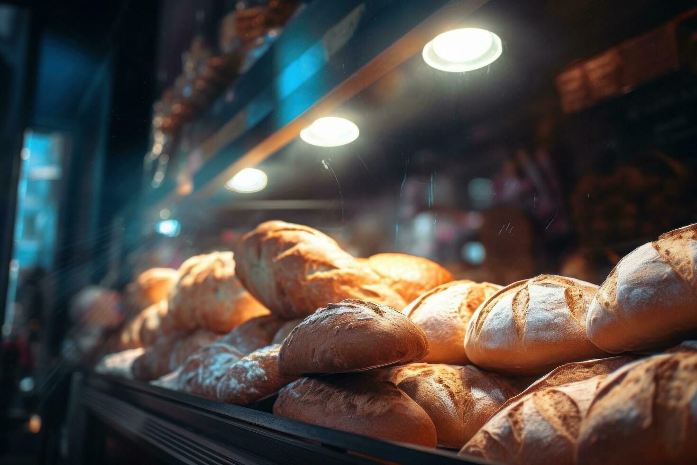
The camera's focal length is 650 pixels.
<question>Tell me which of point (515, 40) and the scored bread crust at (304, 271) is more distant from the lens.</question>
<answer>The scored bread crust at (304, 271) is the farther one.</answer>
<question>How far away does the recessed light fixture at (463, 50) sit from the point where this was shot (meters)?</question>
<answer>Somewhere near 0.813 meters.</answer>
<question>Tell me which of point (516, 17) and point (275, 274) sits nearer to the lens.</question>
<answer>Looks like point (516, 17).</answer>
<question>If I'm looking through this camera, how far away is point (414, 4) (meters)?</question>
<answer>It's about 0.747 meters away.</answer>
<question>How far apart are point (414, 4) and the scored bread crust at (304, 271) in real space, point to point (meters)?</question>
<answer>Somewhere around 0.399 meters.</answer>
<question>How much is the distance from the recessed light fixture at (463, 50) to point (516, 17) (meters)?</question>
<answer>~0.078 meters</answer>
